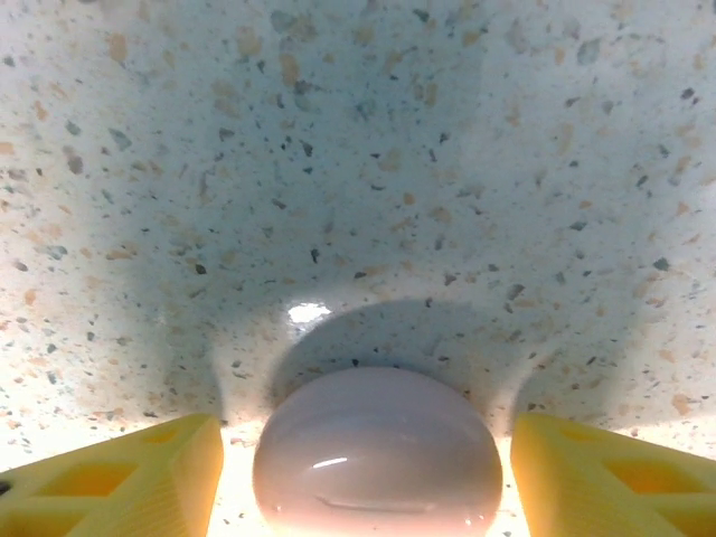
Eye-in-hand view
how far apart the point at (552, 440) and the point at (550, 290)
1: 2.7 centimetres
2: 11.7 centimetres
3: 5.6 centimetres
1
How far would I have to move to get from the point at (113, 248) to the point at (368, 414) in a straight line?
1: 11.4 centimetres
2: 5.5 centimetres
2
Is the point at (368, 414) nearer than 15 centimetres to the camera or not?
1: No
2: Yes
2
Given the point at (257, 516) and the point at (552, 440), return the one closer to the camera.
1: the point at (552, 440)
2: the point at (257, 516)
1
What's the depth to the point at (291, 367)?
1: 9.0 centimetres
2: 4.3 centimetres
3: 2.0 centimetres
1
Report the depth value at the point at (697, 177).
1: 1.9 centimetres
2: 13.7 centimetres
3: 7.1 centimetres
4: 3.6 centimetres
3
